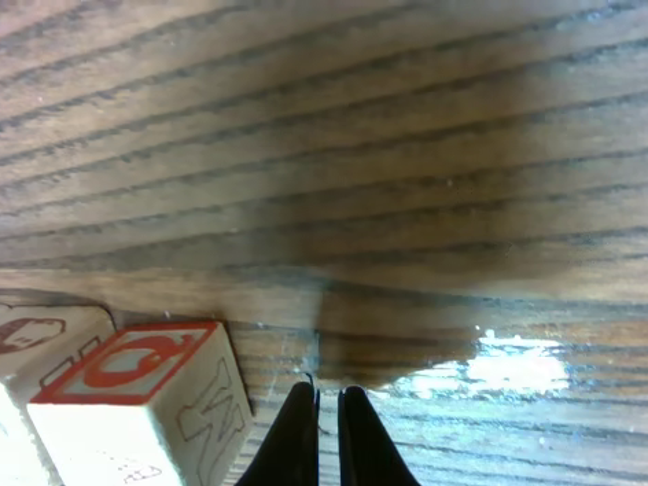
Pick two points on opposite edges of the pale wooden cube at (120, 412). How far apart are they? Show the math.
Physical size ~ 4.4 cm
Edges: (32, 417), (247, 405)
Apparent size = sqrt((247 - 32)**2 + (417 - 405)**2) = 215 px
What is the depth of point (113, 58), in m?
0.09
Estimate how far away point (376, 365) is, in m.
0.10
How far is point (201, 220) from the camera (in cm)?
9.7
